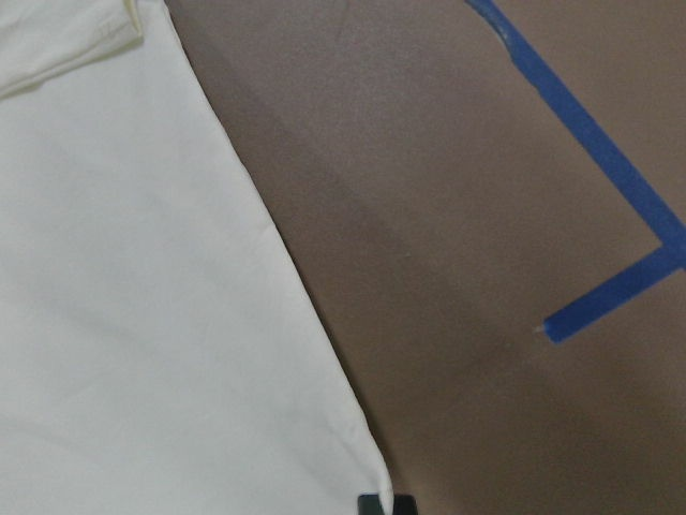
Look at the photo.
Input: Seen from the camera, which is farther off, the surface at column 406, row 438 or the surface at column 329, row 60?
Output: The surface at column 329, row 60.
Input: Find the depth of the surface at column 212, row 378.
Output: About 21.9 centimetres.
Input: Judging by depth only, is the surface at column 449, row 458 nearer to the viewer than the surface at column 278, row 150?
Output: Yes.
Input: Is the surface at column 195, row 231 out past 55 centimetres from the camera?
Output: No.
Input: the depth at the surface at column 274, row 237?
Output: About 22.3 centimetres.
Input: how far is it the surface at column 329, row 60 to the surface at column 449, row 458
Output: About 18.1 centimetres.
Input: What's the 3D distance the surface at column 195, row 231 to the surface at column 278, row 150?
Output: About 5.4 centimetres.
